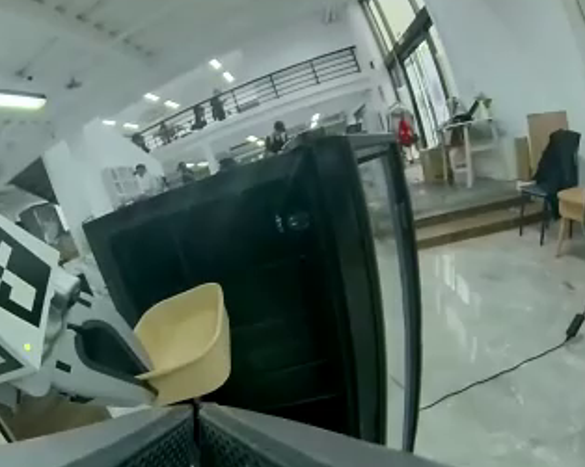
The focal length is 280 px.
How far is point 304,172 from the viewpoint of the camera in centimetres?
39.8

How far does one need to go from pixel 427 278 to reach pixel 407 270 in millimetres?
1780

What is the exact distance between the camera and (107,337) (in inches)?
7.62

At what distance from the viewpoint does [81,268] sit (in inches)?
124.49

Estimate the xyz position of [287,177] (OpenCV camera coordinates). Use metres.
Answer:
(-0.005, -0.078, 0.405)

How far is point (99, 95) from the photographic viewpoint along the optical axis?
3.07 m

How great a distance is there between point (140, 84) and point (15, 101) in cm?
193.2

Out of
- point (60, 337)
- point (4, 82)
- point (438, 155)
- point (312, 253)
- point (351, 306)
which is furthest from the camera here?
point (438, 155)

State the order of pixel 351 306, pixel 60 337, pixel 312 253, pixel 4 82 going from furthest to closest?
pixel 4 82
pixel 312 253
pixel 351 306
pixel 60 337

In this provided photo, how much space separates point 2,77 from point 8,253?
3.37 m

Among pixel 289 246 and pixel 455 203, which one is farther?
pixel 455 203

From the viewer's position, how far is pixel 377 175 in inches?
22.32

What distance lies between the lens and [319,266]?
465mm

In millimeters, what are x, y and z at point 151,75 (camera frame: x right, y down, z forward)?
(-1746, -2235, 3303)

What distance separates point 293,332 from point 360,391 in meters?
0.17

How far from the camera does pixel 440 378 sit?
1.26 meters

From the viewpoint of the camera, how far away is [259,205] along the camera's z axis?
1.480 ft

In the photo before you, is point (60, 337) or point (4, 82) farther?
point (4, 82)

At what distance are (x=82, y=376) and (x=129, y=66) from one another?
12.783 ft

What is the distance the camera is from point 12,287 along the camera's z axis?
0.10 meters

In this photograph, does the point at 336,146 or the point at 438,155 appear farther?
the point at 438,155

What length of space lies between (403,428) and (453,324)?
100.1 centimetres

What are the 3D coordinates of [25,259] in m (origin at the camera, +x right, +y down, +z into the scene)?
(-0.162, 0.012, 0.122)
